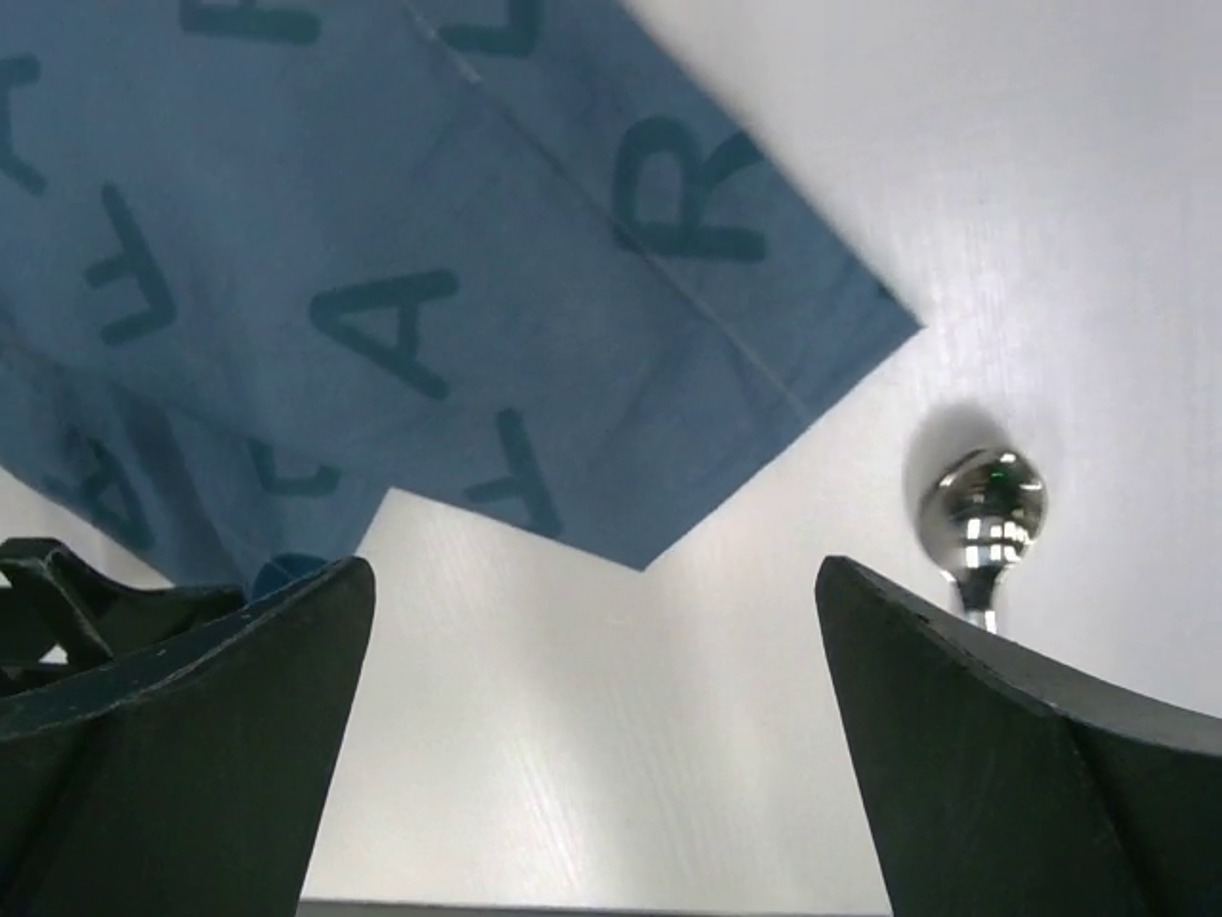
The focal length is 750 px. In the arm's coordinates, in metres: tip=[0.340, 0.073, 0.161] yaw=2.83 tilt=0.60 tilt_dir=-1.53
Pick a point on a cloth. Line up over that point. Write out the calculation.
Cloth: pixel (443, 249)
Spot straight below the gripper: (684, 403)
Gap right in the picture ≈ -0.092 m
Gap up in the picture ≈ 0.055 m
Picture right, in the arm's axes = (cos(yaw), sin(yaw)) = (cos(2.83), sin(2.83)) = (-0.952, 0.307)
Picture up, in the arm's axes = (-sin(yaw), cos(yaw)) = (-0.307, -0.952)
Move = gap right × picture right + gap up × picture up = -0.092 × (-0.952, 0.307) + 0.055 × (-0.307, -0.952) = (0.071, -0.081) m
New position = tip + move = (0.340, 0.073) + (0.071, -0.081) = (0.411, -0.008) m
Distance to move = √(0.071² + (-0.081)²) = 0.108 m
Lined up before the move (within 0.02 m)? 0.108 ≥ 0.02, so no
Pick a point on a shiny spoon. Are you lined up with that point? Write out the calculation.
Shiny spoon: pixel (982, 514)
Spot straight below the gripper: (684, 403)
Gap right in the picture ≈ 0.109 m
Gap up in the picture ≈ -0.032 m
Picture right, in the arm's axes = (cos(yaw), sin(yaw)) = (cos(2.83), sin(2.83)) = (-0.952, 0.307)
Picture up, in the arm's axes = (-sin(yaw), cos(yaw)) = (-0.307, -0.952)
Move = gap right × picture right + gap up × picture up = 0.109 × (-0.952, 0.307) + (-0.032) × (-0.307, -0.952) = (-0.094, 0.064) m
New position = tip + move = (0.340, 0.073) + (-0.094, 0.064) = (0.246, 0.137) m
Distance to move = √((-0.094)² + 0.064²) = 0.114 m
Lined up (within 0.02 m)? 0.114 ≥ 0.02, so no
